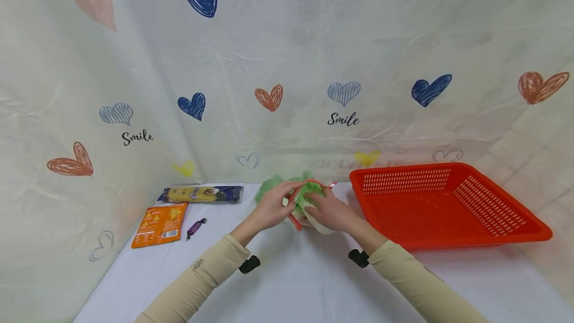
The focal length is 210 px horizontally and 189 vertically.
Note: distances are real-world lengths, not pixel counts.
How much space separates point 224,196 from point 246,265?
30.2 centimetres

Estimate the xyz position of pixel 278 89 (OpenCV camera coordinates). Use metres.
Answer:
(-0.006, -0.209, 0.553)

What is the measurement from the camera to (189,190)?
28.46 inches

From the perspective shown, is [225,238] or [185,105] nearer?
[225,238]

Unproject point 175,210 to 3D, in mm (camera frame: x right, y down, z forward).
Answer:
(-331, 174, 668)

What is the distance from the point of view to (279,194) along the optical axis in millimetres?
417

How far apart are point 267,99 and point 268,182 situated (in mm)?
279

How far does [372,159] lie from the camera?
678 millimetres

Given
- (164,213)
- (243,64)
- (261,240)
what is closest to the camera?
(243,64)

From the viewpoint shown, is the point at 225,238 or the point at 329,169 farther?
the point at 329,169

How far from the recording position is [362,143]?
25.28 inches

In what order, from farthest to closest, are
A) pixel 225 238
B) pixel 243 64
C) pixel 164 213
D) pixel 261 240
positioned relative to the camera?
1. pixel 164 213
2. pixel 261 240
3. pixel 243 64
4. pixel 225 238

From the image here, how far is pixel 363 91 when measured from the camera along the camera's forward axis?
0.536m

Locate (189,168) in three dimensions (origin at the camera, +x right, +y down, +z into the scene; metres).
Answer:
(-0.317, 0.028, 0.733)

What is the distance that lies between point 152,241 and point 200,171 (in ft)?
0.895

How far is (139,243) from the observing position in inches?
23.27

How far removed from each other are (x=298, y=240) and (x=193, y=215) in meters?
0.338

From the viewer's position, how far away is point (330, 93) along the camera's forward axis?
0.554m

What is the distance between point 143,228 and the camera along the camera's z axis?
626 millimetres

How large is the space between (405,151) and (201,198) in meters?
0.664

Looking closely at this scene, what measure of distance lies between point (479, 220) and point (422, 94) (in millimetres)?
394

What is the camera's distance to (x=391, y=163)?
68.0 centimetres

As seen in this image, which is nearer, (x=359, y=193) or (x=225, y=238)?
(x=225, y=238)
